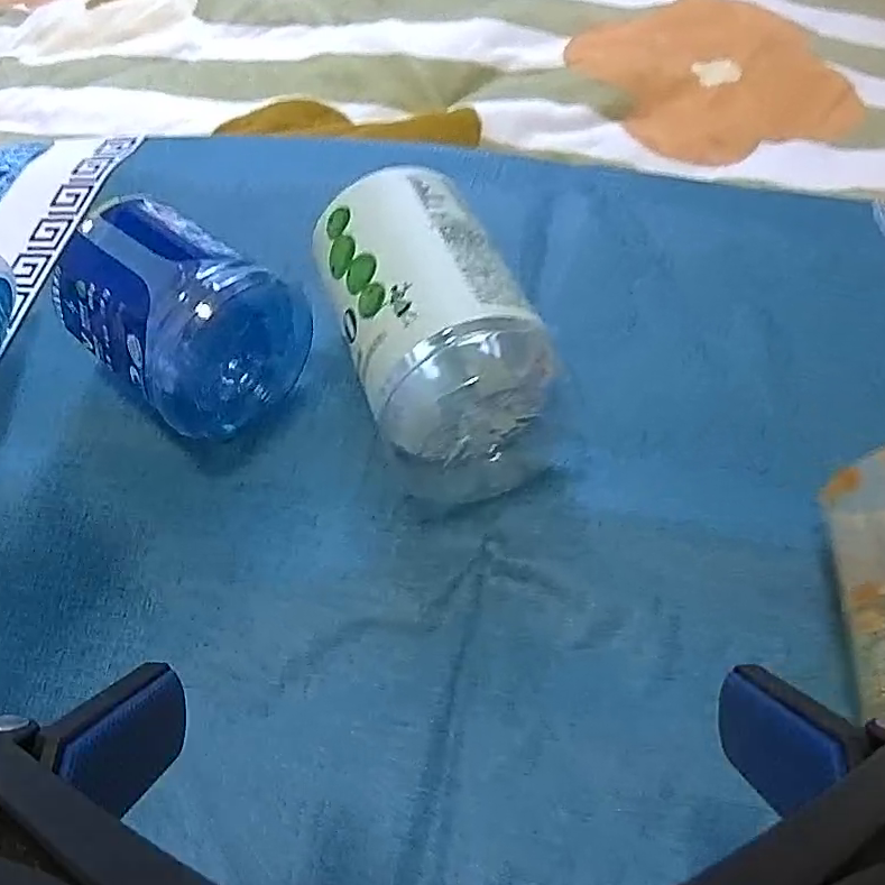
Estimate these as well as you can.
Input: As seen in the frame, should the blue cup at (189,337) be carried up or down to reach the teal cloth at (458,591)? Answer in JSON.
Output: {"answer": "down"}
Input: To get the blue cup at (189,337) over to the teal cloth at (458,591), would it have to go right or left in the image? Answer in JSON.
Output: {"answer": "right"}
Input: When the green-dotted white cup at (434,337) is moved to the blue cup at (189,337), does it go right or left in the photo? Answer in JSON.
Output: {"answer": "left"}
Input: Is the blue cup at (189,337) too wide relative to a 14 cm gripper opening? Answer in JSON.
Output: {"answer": false}
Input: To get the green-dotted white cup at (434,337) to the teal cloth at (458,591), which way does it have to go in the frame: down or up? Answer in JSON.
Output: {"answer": "down"}
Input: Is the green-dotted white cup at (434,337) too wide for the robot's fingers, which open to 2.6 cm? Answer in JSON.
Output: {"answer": true}
